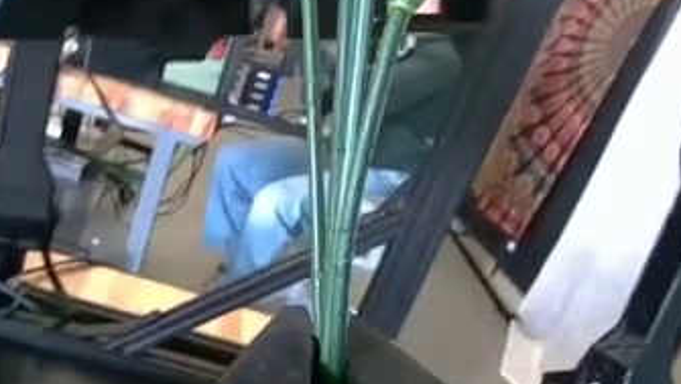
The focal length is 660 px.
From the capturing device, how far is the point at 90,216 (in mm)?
2324

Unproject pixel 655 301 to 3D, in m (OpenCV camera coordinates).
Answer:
(0.298, 0.106, 0.665)

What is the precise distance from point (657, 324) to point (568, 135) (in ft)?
9.16

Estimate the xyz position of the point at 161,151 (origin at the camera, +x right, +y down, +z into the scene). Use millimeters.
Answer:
(-453, -102, 1623)

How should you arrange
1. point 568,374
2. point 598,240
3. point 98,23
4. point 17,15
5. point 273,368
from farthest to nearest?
point 598,240, point 568,374, point 98,23, point 17,15, point 273,368

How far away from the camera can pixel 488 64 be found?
0.54m

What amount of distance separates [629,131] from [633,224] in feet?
1.43

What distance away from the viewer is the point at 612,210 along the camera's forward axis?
2.87m

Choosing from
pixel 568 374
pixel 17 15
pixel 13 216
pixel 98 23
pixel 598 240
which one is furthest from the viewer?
pixel 598 240

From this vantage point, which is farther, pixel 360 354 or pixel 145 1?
pixel 145 1

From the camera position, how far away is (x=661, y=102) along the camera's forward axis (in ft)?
9.16

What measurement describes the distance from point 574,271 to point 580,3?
1.45 metres

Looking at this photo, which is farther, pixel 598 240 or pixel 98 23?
pixel 598 240

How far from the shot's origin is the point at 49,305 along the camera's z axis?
60.9cm

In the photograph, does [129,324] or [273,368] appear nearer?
[273,368]

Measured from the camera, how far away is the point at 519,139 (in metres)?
3.70

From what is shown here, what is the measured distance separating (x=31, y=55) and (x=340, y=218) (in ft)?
1.71

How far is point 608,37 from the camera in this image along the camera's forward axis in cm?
325.0

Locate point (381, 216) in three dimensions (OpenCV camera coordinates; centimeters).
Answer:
(3.3, 2.2, 58.2)

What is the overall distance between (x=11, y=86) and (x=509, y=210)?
326.8cm

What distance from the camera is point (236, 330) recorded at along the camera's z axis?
2.327ft

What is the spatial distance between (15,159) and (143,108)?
1.10 meters

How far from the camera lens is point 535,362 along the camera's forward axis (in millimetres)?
2899
